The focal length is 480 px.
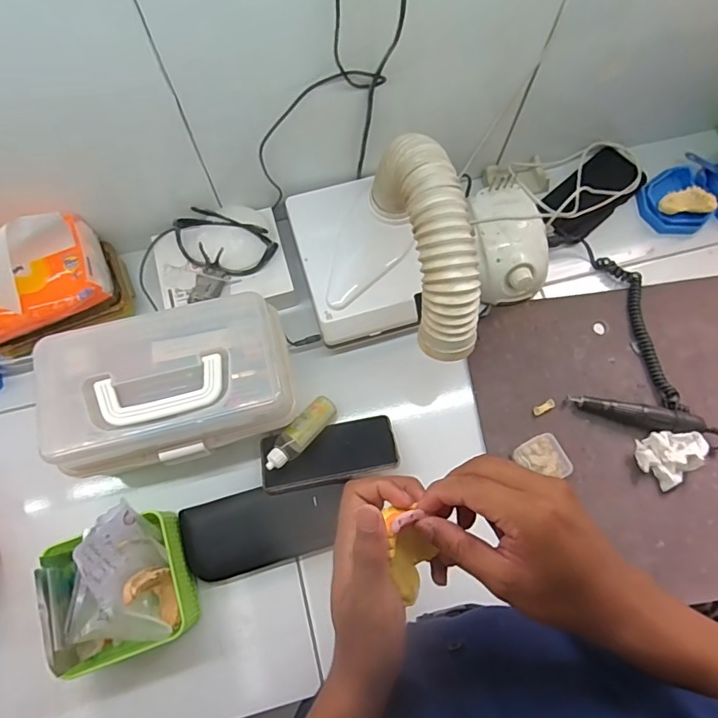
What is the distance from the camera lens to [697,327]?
0.640m

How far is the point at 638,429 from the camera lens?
59.6 cm

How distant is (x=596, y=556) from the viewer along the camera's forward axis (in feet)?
0.904

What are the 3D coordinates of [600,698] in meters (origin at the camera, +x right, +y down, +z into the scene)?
(0.144, 0.203, 0.286)

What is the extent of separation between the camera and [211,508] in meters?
0.546

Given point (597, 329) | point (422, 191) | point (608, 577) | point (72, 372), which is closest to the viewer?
point (608, 577)

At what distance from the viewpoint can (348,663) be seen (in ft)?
0.972

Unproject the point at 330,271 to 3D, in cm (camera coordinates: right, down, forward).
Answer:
(-3.6, -11.0, 60.0)

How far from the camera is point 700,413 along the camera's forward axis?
61.7 centimetres

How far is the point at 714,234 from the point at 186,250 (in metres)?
0.777

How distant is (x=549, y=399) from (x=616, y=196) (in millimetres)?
310

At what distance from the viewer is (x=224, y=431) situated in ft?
1.726

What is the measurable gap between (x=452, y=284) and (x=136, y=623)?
0.461 meters

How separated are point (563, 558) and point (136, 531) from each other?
426mm

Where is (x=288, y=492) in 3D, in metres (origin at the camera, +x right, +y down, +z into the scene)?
(-0.081, 0.155, 0.555)

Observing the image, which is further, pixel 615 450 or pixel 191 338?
pixel 615 450

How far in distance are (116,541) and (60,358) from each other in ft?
0.654

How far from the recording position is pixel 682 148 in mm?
761

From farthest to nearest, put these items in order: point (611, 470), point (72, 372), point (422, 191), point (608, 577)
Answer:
point (611, 470) → point (72, 372) → point (422, 191) → point (608, 577)

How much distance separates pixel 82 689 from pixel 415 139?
27.02 inches

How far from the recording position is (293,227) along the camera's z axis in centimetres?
62.8

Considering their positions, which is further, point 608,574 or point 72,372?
point 72,372
